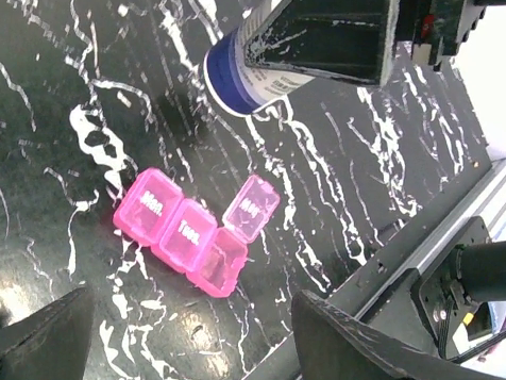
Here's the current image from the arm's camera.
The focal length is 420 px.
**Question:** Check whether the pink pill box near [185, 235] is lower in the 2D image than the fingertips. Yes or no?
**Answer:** no

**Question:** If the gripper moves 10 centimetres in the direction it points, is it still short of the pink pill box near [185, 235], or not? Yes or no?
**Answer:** no

